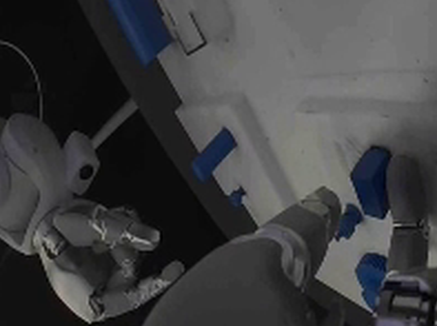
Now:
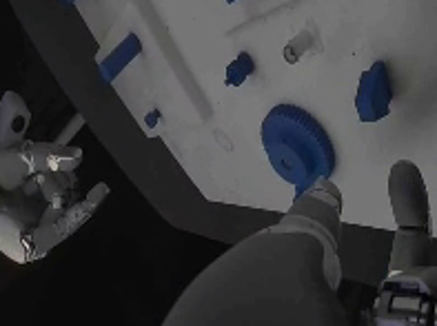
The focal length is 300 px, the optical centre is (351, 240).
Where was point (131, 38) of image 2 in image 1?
[226, 135]
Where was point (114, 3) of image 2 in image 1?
[204, 80]
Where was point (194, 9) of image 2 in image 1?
[305, 148]
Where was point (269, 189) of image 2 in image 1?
[349, 289]
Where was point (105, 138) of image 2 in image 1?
[172, 154]
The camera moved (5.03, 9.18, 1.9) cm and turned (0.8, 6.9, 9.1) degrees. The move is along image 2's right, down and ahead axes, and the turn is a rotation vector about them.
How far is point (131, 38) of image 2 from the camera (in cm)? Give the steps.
Same point in image 1: (226, 135)
Lens distortion: too large to triangulate
Depth by eye ≈ 19.2 cm
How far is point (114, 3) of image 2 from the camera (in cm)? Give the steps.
Same point in image 1: (204, 80)
Lens distortion: too large to triangulate
Depth by eye ≈ 19.4 cm
